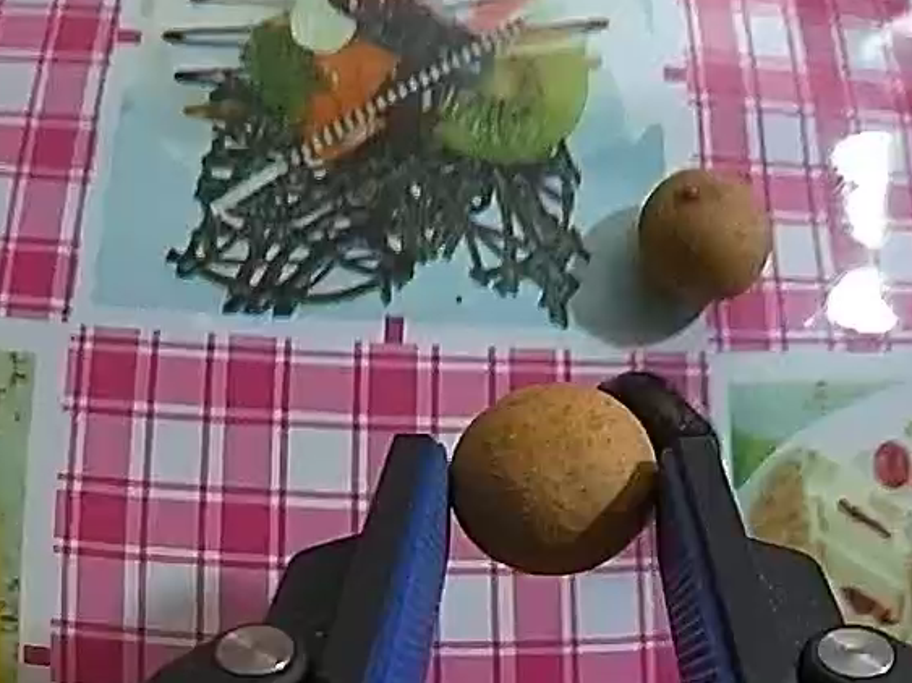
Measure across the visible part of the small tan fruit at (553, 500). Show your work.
Physical size: about 2.3 cm
Endpoints: (553, 384), (553, 573)
Size in the image = 573 - 384 = 189 px
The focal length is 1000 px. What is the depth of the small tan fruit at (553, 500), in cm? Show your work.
Depth = focal length * physical size / size in the image = 1000 * 2.3 / 189 = 12.2 cm
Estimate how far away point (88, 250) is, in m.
0.172
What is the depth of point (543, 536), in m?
0.112
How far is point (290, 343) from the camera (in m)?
0.174
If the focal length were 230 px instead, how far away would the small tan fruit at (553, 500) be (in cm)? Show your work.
Depth = focal length * physical size / size in the image = 230 * 2.3 / 189 = 2.8 cm
